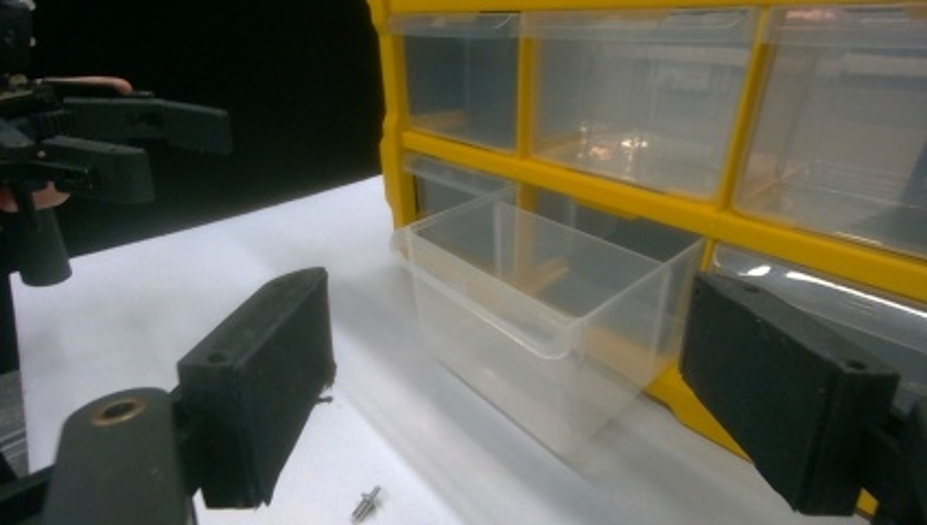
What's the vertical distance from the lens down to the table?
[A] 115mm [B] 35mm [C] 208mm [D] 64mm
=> [C] 208mm
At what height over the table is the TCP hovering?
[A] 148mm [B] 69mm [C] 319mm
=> [A] 148mm
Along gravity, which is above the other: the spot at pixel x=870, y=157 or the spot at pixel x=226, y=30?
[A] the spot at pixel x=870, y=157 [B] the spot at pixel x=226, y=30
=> [B] the spot at pixel x=226, y=30
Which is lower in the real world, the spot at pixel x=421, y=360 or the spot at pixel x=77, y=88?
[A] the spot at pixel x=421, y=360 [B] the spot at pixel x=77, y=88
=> [A] the spot at pixel x=421, y=360
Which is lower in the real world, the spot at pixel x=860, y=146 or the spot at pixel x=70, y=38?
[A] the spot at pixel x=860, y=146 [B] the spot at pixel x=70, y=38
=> [A] the spot at pixel x=860, y=146
